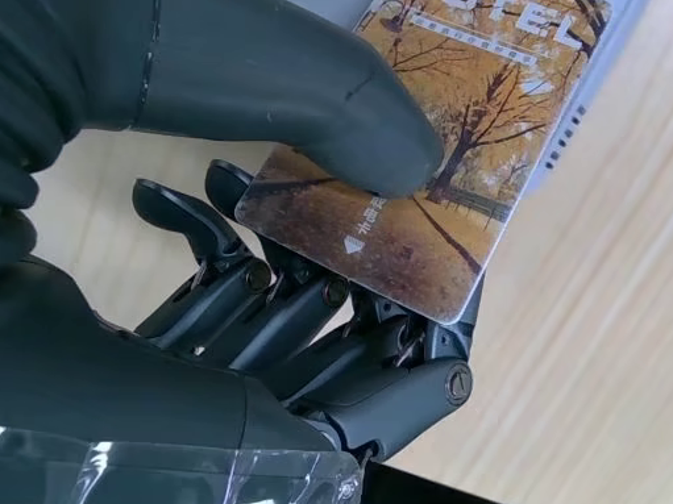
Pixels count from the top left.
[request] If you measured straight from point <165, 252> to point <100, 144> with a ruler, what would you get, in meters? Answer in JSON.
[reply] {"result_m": 0.045}
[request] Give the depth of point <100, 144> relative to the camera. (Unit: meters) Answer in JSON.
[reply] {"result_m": 0.218}
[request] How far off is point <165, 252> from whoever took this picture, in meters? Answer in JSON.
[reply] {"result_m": 0.232}
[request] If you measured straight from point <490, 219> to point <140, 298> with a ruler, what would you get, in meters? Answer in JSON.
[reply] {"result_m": 0.164}
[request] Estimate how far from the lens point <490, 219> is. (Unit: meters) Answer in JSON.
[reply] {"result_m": 0.124}
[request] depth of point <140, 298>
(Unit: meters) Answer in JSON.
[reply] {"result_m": 0.241}
